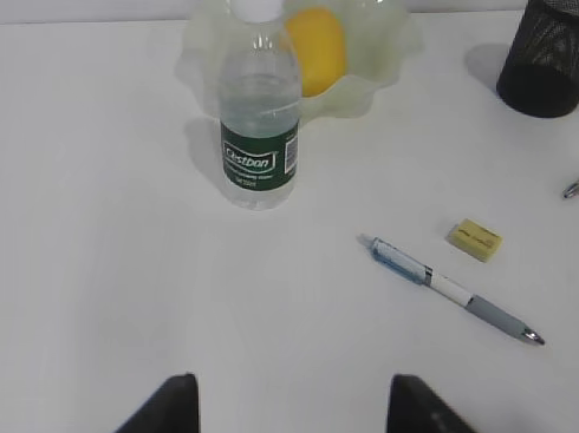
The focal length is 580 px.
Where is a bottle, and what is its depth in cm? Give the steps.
Pixel: (259, 79)
Endpoints: (219, 105), (298, 105)
Apparent span = 298 - 219 = 79 px
Real span: about 5.5 cm
Distance = focal length * real span / apparent span = 580 * 5.5 / 79 = 40.4 cm
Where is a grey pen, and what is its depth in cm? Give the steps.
Pixel: (385, 253)
Endpoints: (358, 238), (542, 344)
Apparent span = sqrt((542 - 358)^2 + (344 - 238)^2) = 212 px
Real span: about 15.0 cm
Distance = focal length * real span / apparent span = 580 * 15.0 / 212 = 41.0 cm
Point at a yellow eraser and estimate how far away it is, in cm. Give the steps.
Pixel: (469, 236)
Endpoints: (453, 229), (495, 250)
Apparent span = sqrt((495 - 453)^2 + (250 - 229)^2) = 47 px
Real span: about 3.5 cm
Distance = focal length * real span / apparent span = 580 * 3.5 / 47 = 43.2 cm
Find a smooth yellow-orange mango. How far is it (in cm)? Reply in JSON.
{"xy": [314, 28], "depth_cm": 53.4}
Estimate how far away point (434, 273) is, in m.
0.428
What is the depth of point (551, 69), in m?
0.517
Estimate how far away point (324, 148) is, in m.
0.521
